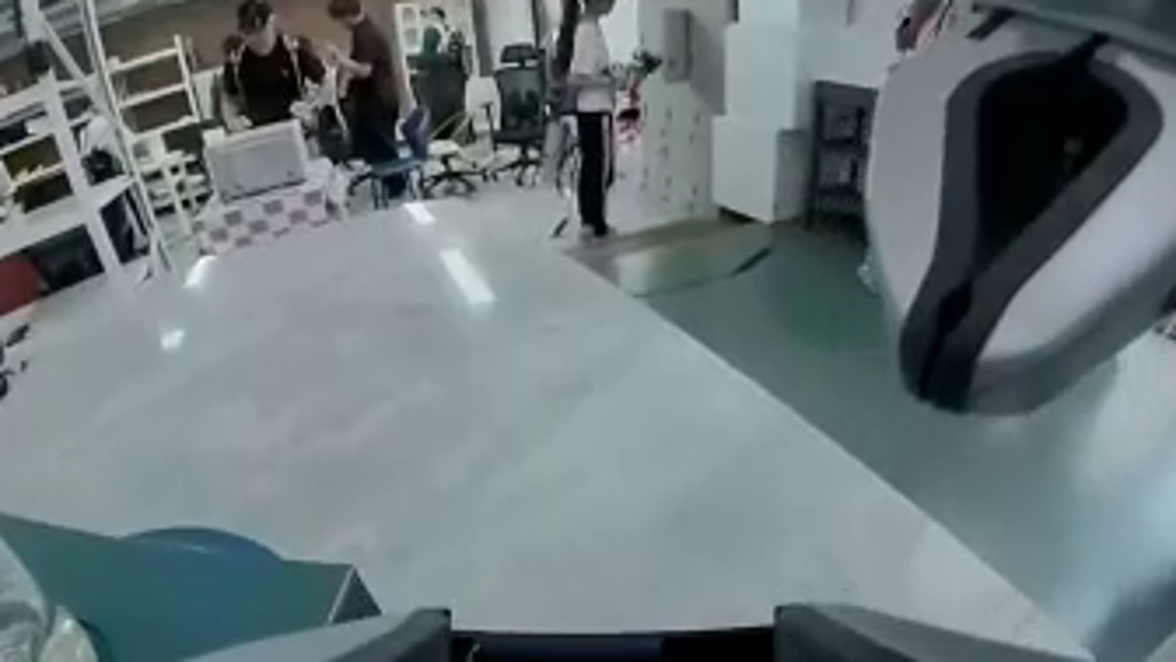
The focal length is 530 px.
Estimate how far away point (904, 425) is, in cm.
153.2
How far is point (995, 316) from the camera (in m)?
0.078
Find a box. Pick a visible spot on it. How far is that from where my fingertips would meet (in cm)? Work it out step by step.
Where the fingertips would meet: at (659, 594), depth: about 11.0 cm
Box: at (754, 159), depth: about 271.8 cm
Ahead = object depth - fingertip depth = 271.8 - 11.0 = 260.8 cm
Right of the fingertips: about 70.2 cm
Down from the fingertips: about -109.9 cm
Total distance = sqrt(ahead^2 + right^2 + down^2) = sqrt(260.8^2 + 70.2^2 + (-109.9)^2) = 291.6 cm
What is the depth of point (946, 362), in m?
0.081
